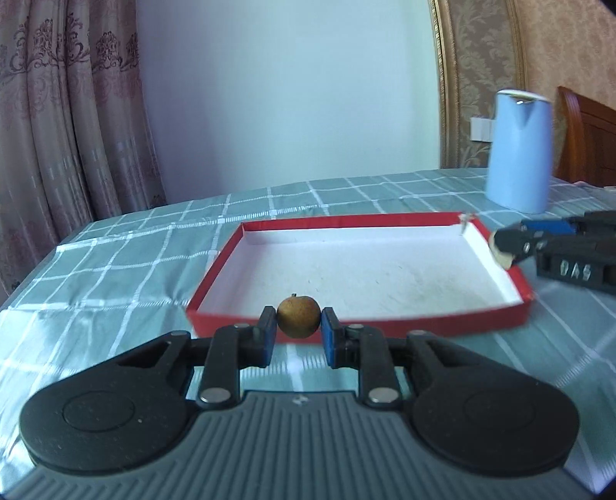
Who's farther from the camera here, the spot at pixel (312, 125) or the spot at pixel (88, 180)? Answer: spot at pixel (312, 125)
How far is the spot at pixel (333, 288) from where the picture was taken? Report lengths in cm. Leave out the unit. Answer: 29.7
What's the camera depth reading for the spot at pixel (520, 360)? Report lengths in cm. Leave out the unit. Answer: 17.5
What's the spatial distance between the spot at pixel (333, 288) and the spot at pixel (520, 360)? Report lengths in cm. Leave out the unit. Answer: 20.2
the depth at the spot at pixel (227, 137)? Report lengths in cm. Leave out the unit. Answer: 112.4
